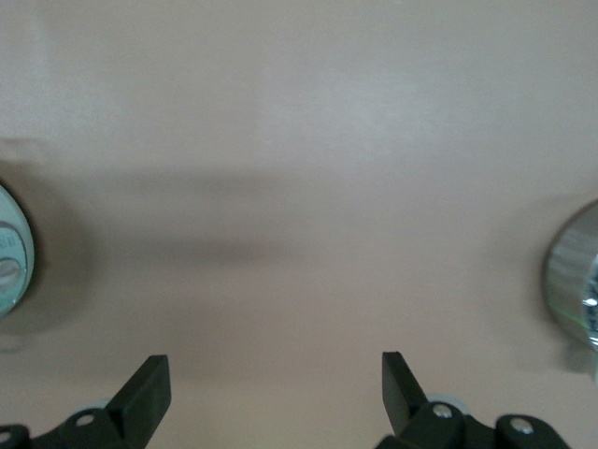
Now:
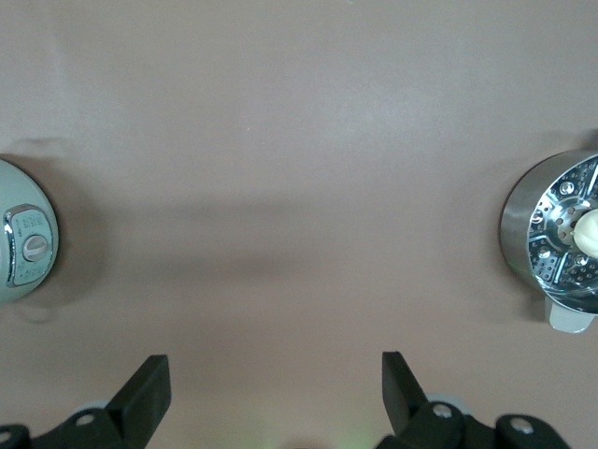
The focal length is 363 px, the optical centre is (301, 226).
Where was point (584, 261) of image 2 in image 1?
out of view
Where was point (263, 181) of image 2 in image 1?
[282, 204]
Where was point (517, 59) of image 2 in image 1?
[584, 82]
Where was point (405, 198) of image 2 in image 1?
[443, 232]
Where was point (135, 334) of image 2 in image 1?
[122, 367]
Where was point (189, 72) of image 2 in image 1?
[201, 71]
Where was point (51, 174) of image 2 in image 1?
[28, 181]
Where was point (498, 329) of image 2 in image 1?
[530, 377]
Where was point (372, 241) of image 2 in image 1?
[401, 277]
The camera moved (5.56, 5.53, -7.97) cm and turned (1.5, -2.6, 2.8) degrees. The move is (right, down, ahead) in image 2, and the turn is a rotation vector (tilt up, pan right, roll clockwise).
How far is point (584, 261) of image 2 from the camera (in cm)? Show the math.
Match in image 1: out of view, so can't triangulate
Depth ≈ 57.9 cm
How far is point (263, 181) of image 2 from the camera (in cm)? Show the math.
Match in image 1: (282, 204)
Lens distortion: small
Corrected for the turn = (282, 204) rotated by (-1.5, 2.6, -2.8) degrees = (298, 214)
Shift in x = 298 - 263 = 35 px
Pixels from centre = 298 - 301 = -3 px
Depth = (focal length · move right - pixels from centre · move ahead) / shift = (363 · 5.56 - (-3) · (-7.97)) / 35 = (2018.28 - 23.91) / 35 = 1994.37 / 35 = 57.0 cm
